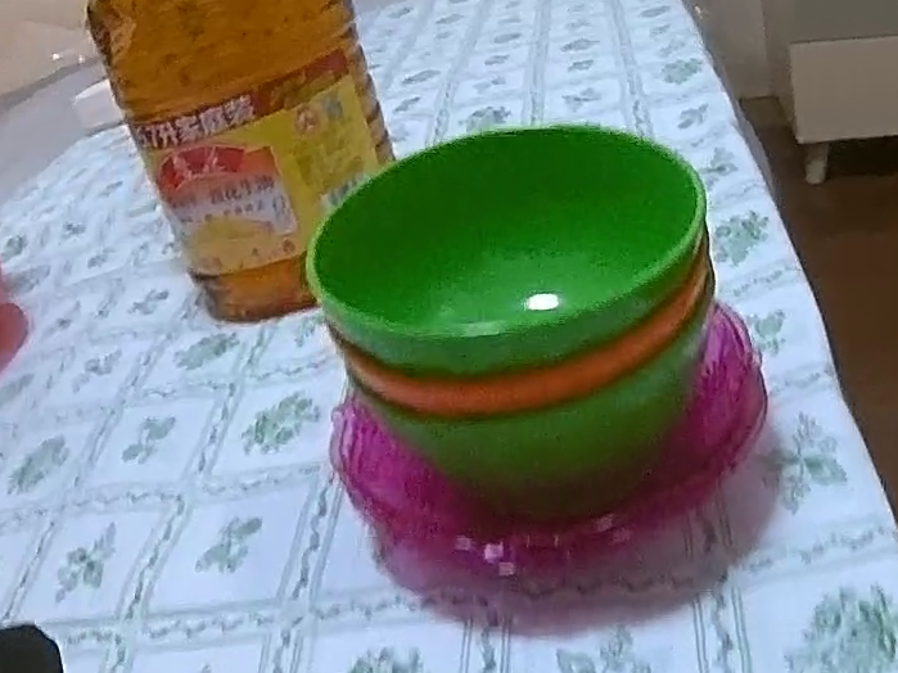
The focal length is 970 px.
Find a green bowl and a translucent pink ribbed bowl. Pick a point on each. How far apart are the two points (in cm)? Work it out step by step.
Green bowl: at (500, 249), depth ≈ 41.2 cm
Translucent pink ribbed bowl: at (414, 510), depth ≈ 37.4 cm
Difference in the image plane ≈ 11.7 cm
Depth difference = 41.2 - 37.4 = 3.8 cm
Distance = sqrt(difference in the image plane^2 + depth difference^2) = sqrt(11.7^2 + 3.8^2) = 12.3 cm
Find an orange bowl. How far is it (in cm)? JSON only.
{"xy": [558, 383], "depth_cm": 31.7}
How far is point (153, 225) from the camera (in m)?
0.798
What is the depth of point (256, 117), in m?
0.540
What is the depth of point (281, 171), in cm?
56.5
